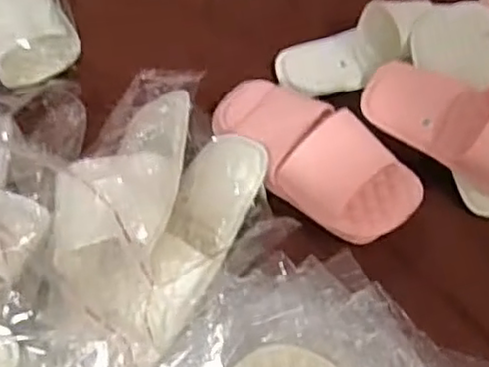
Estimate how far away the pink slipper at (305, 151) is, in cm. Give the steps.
Opposite edges: (240, 83), (392, 231)
True size across the line of sight ≈ 21.8 cm
Apparent size = √((392 − 240)² + (231 − 83)²) = 212 px
Focal length ≈ 680 px
Depth = focal length × true size ÷ apparent size = 680 × 21.8 ÷ 212 = 69.9 cm
